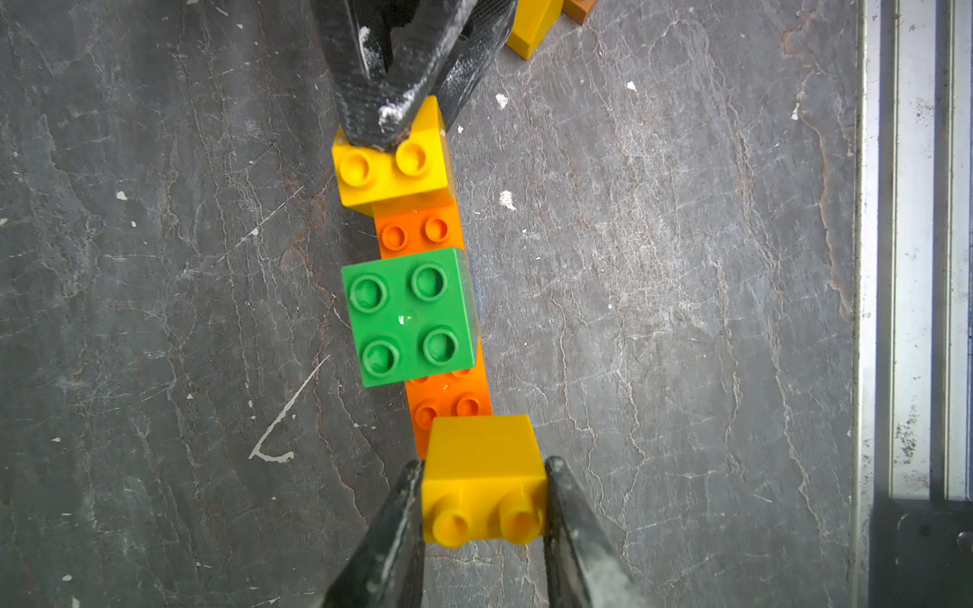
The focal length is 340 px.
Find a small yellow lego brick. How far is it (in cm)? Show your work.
Pixel: (484, 480)
Edge pixels: (423, 483), (547, 479)
Apparent size = sqrt((547 - 423)^2 + (483 - 479)^2) = 124 px
Real size: about 2.9 cm
Distance = focal length * real size / apparent size = 340 * 2.9 / 124 = 8.0 cm
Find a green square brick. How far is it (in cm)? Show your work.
Pixel: (410, 294)
Edge pixels: (402, 256), (425, 376)
Apparent size = sqrt((425 - 402)^2 + (376 - 256)^2) = 122 px
Real size: about 3.4 cm
Distance = focal length * real size / apparent size = 340 * 3.4 / 122 = 9.5 cm
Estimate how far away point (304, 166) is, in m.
0.189
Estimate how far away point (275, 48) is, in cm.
18.9
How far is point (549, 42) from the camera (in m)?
0.188
